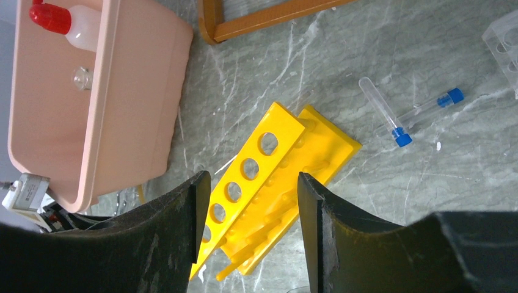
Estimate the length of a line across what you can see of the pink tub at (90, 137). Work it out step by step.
True size ≈ 23.3 cm
Edges: (12, 99), (177, 110)
Apparent size = √((177 − 12)² + (110 − 99)²) = 165 px
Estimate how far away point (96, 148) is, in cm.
29.8
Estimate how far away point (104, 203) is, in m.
0.536
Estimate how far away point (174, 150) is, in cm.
43.2
